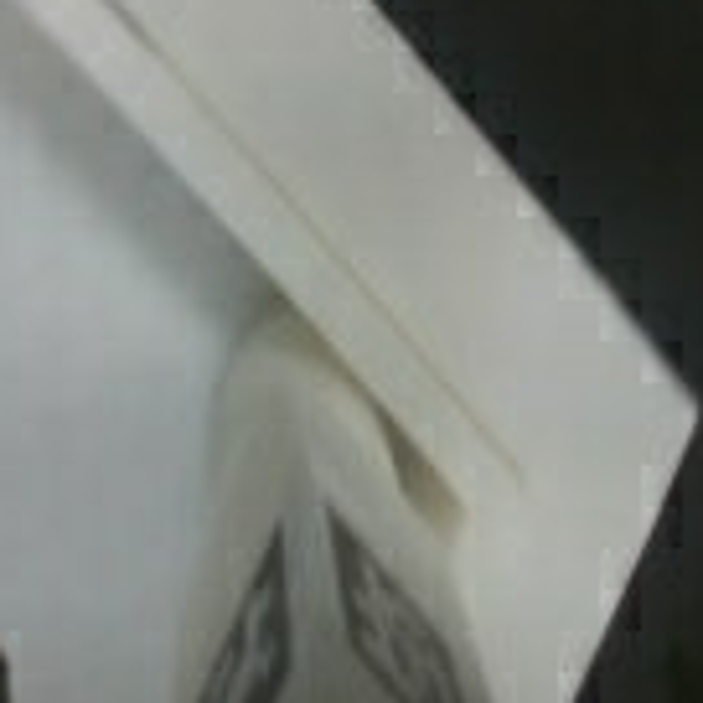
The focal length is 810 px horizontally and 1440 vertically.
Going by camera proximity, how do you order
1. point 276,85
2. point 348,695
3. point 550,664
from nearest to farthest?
1. point 348,695
2. point 276,85
3. point 550,664

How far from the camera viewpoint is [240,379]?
0.458ft

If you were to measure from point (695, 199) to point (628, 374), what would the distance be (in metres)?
0.039

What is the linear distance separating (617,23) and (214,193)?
79mm

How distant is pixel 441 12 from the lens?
0.484 feet

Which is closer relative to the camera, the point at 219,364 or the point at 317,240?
the point at 317,240

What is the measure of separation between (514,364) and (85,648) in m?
0.087

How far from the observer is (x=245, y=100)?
4.60 inches

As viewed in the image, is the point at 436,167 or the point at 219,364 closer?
the point at 436,167

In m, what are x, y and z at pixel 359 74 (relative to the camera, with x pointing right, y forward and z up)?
(0.001, 0.118, 0.023)

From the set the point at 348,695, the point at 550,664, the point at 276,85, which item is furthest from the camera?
the point at 550,664

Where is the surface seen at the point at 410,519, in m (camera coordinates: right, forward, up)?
(0.009, 0.124, -0.014)

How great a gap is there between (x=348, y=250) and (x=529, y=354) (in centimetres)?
3.0

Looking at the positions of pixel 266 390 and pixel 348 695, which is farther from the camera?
pixel 266 390

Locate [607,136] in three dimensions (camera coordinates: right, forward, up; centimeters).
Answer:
(4.7, 15.6, 2.2)

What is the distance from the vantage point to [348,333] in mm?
125

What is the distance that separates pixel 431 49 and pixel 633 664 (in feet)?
0.275

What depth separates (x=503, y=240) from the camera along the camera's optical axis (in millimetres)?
126

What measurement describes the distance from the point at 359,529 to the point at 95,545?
0.251 ft

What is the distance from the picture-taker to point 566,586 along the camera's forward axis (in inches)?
5.41

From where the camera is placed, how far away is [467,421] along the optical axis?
5.13 inches

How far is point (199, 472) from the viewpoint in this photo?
15.3cm

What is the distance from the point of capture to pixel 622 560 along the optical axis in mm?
138
